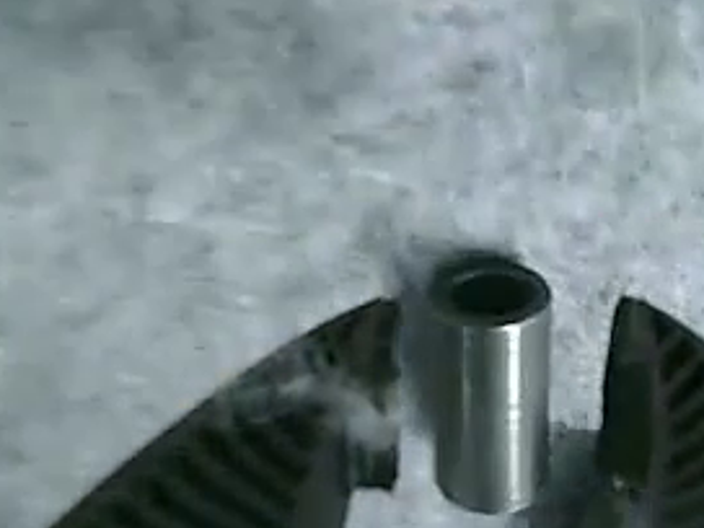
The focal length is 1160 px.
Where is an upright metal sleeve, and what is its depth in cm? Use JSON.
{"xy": [490, 379], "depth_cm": 16.9}
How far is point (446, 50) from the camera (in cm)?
16.4
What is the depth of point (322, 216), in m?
0.173
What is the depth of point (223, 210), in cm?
17.3
